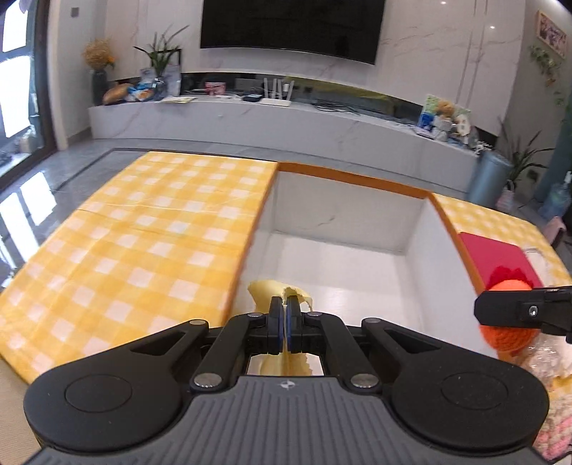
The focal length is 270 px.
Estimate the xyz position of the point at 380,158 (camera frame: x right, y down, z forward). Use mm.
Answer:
(616, -526, 1638)

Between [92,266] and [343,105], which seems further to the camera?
[343,105]

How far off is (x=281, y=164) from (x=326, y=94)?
164.7 centimetres

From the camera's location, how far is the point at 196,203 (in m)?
0.442

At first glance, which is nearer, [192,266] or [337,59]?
[192,266]

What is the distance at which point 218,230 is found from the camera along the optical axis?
1.290ft

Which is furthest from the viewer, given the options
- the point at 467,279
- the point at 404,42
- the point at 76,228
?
the point at 404,42

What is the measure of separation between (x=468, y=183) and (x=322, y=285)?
185.2 cm

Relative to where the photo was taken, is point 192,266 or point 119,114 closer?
point 192,266

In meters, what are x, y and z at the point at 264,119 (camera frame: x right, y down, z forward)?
(-0.139, -0.760, 1.591)

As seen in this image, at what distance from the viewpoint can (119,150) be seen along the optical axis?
159.4 centimetres

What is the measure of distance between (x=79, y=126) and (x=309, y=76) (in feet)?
6.523

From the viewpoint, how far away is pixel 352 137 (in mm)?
1585

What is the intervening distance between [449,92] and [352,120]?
830 mm

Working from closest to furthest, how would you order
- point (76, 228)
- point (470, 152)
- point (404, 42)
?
point (76, 228) < point (404, 42) < point (470, 152)

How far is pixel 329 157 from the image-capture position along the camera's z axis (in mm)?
1689

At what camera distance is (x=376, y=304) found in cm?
31.6

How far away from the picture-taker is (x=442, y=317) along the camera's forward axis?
250 mm

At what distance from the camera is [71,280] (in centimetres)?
27.8

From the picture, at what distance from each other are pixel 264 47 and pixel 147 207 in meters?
1.564

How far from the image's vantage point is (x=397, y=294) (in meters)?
0.329

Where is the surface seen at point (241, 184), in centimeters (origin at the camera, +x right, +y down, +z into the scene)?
(-8.7, -10.4, 50.6)

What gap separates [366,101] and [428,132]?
0.489 m
